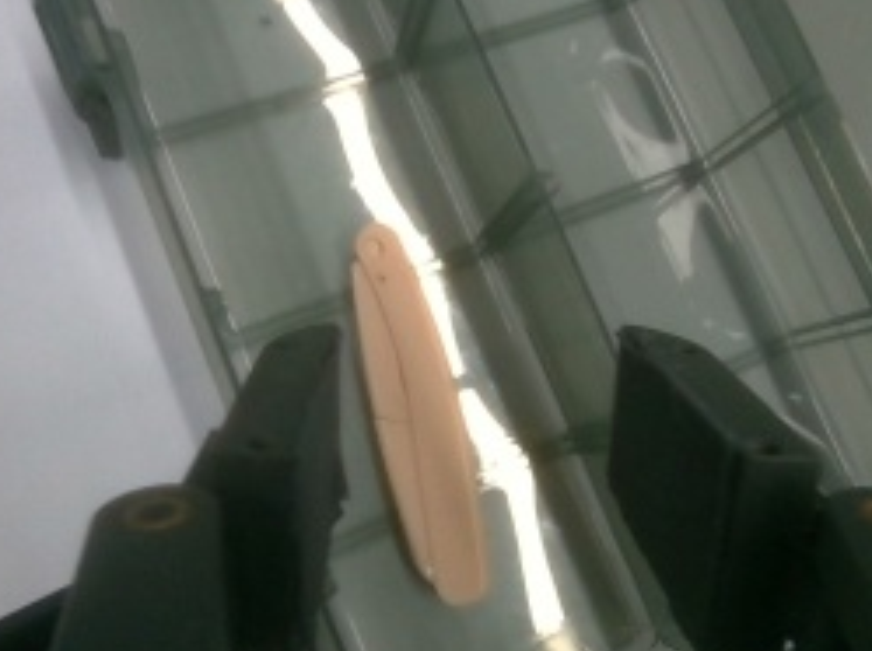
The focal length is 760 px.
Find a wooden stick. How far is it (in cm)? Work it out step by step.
Position in the image: (418, 407)
Edge pixels: (375, 221), (460, 603)
Span in the image = √((460 − 375)² + (603 − 221)²) = 391 px
Physical span ≈ 8.1 cm
Depth = focal length × physical span ÷ span in the image = 760 × 8.1 ÷ 391 = 15.7 cm
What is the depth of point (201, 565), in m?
0.061
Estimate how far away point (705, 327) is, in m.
0.181
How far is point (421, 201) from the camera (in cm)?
17.5
